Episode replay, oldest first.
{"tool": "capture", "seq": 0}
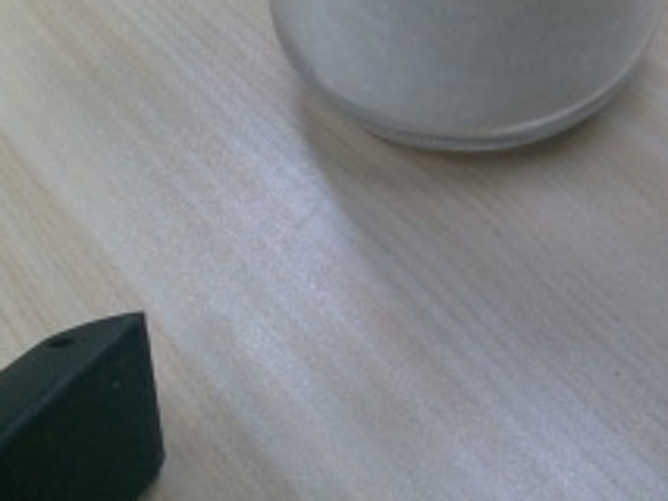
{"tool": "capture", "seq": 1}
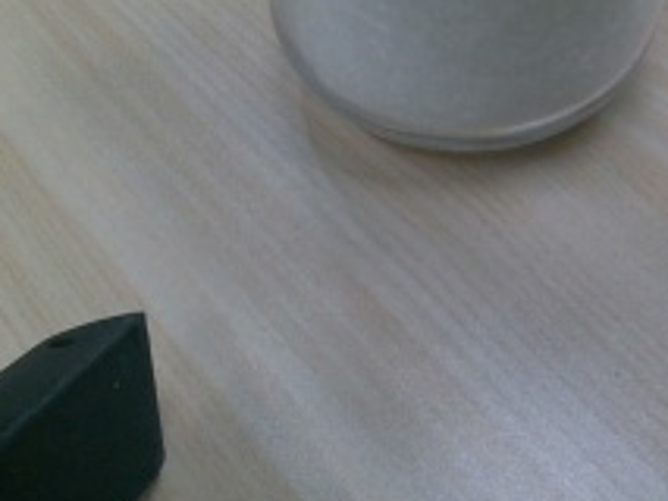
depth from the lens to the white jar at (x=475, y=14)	12.7 cm
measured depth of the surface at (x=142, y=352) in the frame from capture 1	9.2 cm
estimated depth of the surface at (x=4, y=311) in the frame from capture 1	14.7 cm
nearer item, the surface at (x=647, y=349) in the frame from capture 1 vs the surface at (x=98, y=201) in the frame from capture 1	the surface at (x=647, y=349) in the frame from capture 1
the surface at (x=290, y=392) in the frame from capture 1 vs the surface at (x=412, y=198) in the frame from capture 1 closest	the surface at (x=290, y=392) in the frame from capture 1
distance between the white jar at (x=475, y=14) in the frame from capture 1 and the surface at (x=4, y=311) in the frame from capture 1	11.0 cm
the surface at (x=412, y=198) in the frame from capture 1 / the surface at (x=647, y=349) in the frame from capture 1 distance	6.0 cm
